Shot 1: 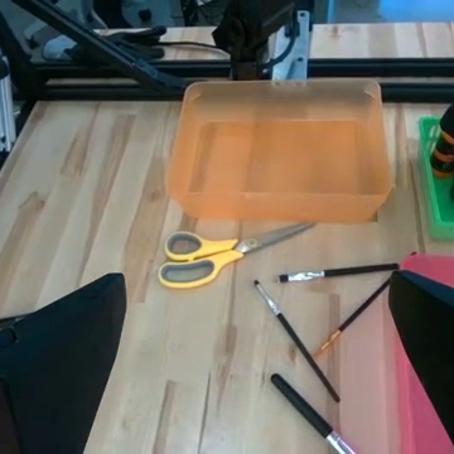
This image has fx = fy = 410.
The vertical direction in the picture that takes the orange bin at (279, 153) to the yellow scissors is down.
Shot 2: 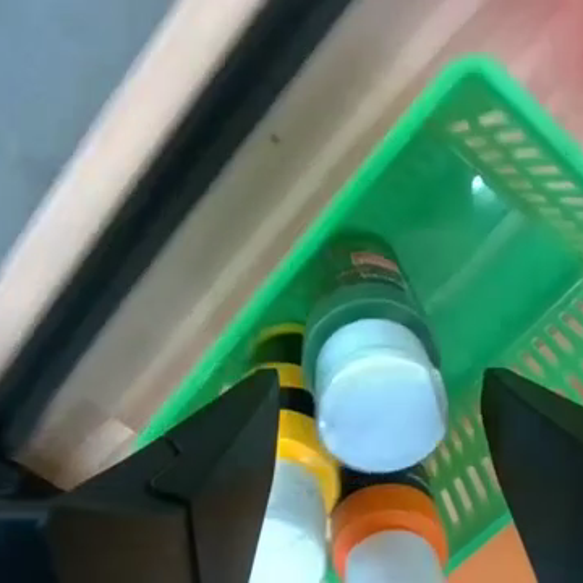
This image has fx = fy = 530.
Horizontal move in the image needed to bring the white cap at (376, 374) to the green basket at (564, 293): right.
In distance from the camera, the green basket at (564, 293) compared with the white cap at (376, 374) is farther.
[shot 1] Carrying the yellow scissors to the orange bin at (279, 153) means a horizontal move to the right in the frame.
